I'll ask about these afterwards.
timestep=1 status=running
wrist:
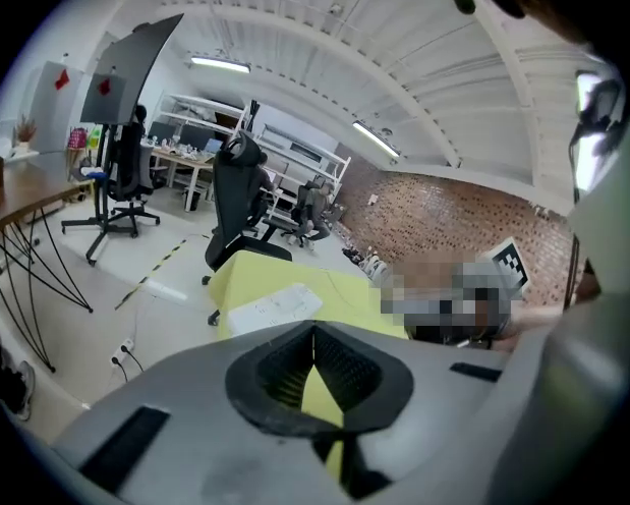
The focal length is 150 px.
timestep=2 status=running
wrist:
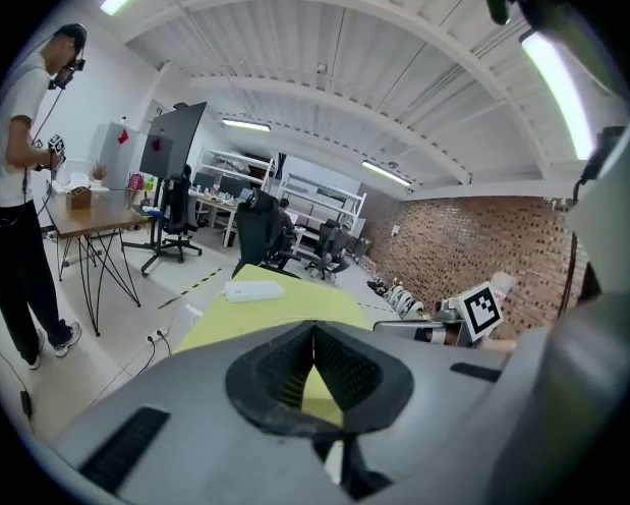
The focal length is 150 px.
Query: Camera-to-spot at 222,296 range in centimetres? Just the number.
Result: 47
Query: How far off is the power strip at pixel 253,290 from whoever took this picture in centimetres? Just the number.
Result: 53
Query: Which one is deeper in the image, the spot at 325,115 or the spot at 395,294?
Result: spot at 395,294
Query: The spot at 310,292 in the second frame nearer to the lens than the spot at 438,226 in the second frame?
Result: yes
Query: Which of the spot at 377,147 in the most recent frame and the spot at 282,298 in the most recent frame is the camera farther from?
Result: spot at 377,147 in the most recent frame
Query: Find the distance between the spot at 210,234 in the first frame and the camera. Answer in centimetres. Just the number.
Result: 171
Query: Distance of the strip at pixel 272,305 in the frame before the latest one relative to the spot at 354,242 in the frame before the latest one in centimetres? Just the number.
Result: 414
